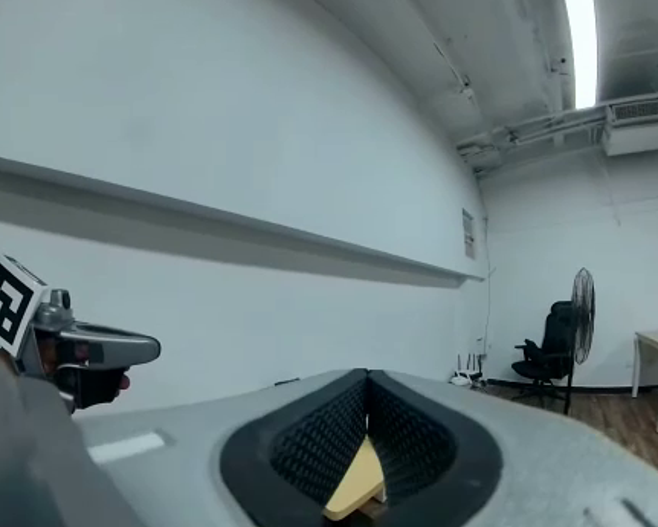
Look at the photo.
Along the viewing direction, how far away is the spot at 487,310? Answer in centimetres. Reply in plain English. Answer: Relative to the camera, the spot at 487,310 sits at a depth of 254.6 centimetres.
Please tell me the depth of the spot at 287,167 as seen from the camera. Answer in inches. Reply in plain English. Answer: From the lens, the spot at 287,167 is about 36.1 inches away.
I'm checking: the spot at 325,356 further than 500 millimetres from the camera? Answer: Yes.
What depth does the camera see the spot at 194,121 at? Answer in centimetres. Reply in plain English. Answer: The spot at 194,121 is at a depth of 69.1 centimetres.
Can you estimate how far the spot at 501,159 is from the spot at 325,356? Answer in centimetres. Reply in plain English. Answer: distance from the spot at 325,356 to the spot at 501,159 is roughly 326.3 centimetres
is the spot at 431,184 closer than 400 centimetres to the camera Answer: Yes.
